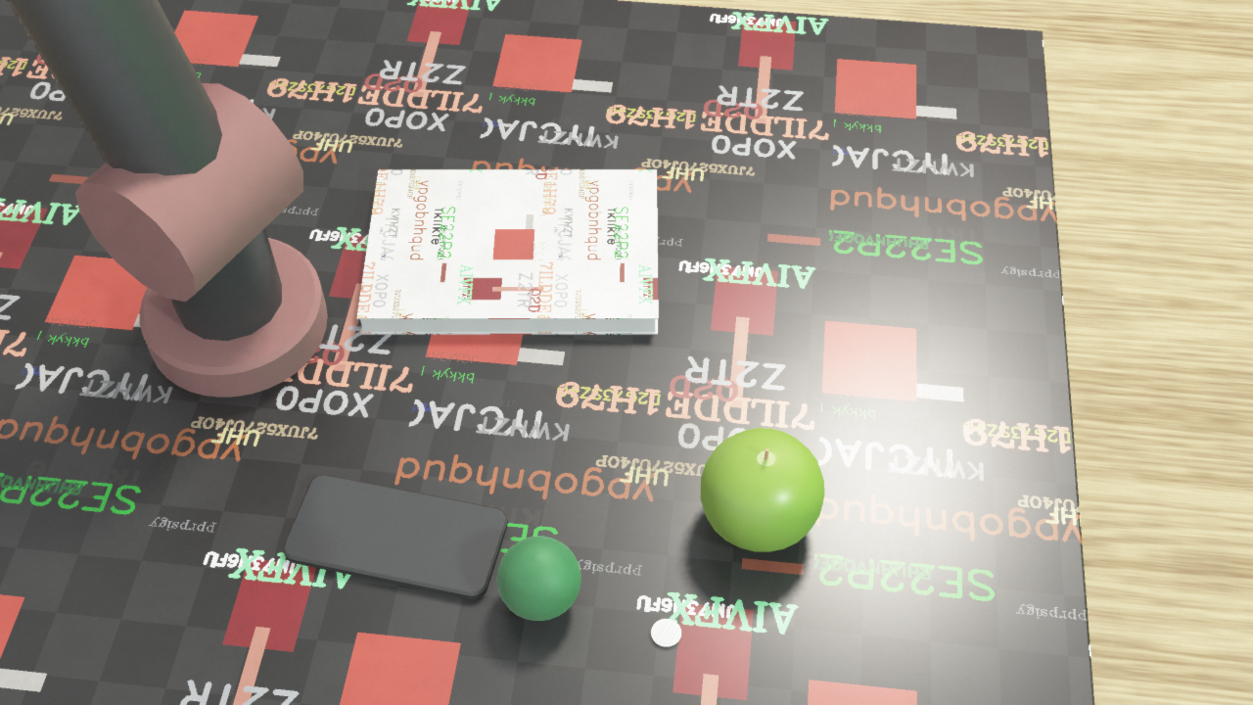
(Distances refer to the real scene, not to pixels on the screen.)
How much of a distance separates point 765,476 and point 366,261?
373mm

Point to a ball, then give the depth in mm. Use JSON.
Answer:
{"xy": [538, 578], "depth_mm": 939}

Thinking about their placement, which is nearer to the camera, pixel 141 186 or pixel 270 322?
pixel 141 186

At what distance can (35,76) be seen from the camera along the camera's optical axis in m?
1.296

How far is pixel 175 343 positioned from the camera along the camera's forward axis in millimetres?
1074

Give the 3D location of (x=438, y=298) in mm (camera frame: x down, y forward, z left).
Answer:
(-41, 1119, 141)

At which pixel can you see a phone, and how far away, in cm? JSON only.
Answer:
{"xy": [396, 537], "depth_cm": 100.7}

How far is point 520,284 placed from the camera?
3.696ft

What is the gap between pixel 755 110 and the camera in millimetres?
1266

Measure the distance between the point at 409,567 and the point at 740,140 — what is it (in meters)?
0.472

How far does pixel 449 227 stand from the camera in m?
1.162

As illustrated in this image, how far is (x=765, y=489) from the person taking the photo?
37.55 inches

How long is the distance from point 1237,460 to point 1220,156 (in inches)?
20.30

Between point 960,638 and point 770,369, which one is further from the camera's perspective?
point 770,369

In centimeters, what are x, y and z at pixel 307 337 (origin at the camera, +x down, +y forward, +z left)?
(-1.1, 108.8, 23.3)

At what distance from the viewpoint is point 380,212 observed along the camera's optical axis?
1171mm

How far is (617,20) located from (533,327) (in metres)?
0.360

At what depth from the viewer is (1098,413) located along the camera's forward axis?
1.821m

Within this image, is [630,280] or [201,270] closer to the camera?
[201,270]
